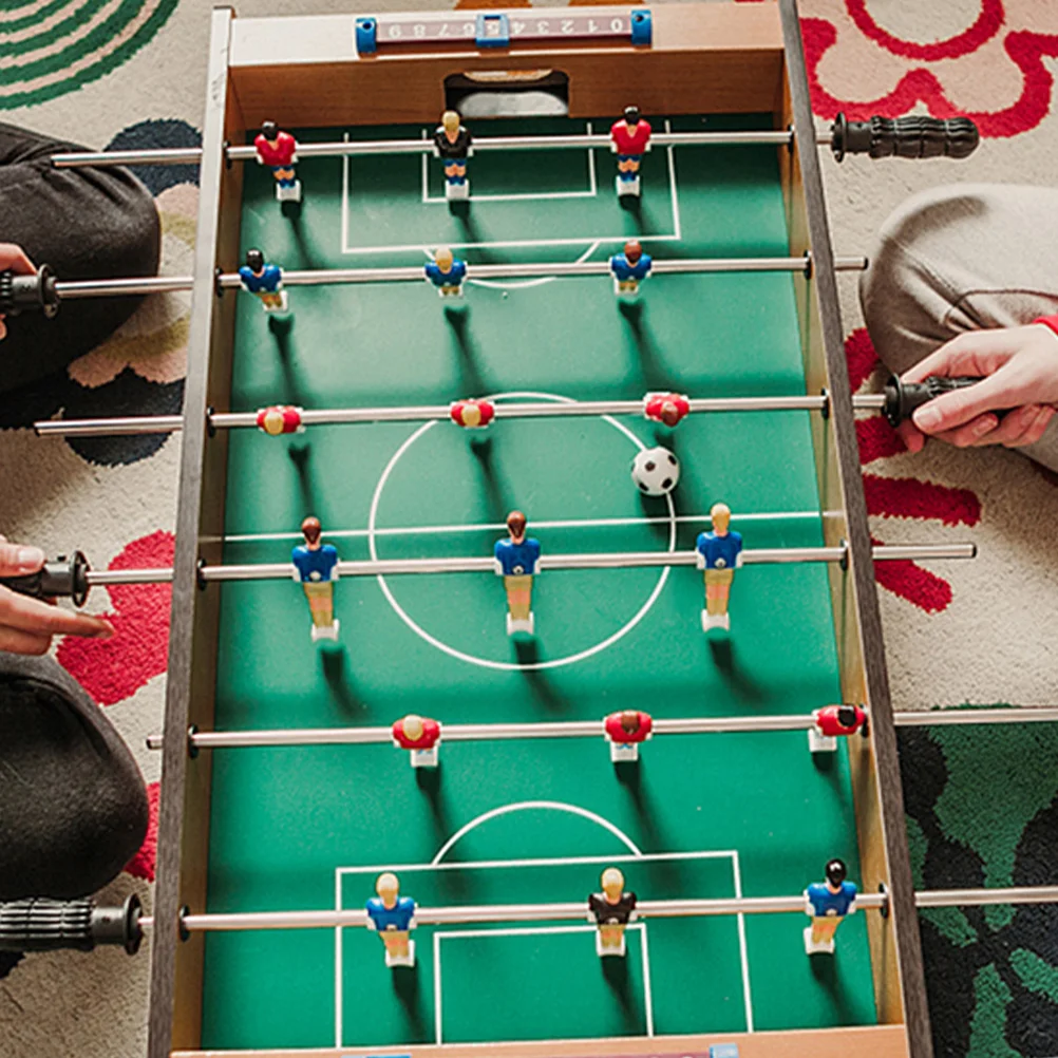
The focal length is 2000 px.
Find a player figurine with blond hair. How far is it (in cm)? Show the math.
Position in the image: (718, 566)
Edges: (715, 627), (721, 504)
Apparent span = √((721 - 715)² + (627 - 504)²) = 123 px
Physical span ≈ 6.4 cm
Distance = focal length · physical span / apparent span = 2000 · 6.4 / 123 = 104.1 cm
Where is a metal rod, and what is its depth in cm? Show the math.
Position in the image: (543, 563)
Edges: (92, 575), (975, 550)
Apparent span = √((975 - 92)² + (575 - 550)²) = 883 px
Physical span ≈ 45.9 cm
Distance = focal length · physical span / apparent span = 2000 · 45.9 / 883 = 104.0 cm
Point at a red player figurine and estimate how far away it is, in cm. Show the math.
Position in the image: (629, 148)
Edges: (626, 193), (631, 107)
Apparent span = √((631 - 626)² + (193 - 107)²) = 86 px
Physical span ≈ 5.0 cm
Distance = focal length · physical span / apparent span = 2000 · 5.0 / 86 = 116.3 cm
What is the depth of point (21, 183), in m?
1.305
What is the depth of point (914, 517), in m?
1.330
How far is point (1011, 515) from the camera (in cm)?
133.1
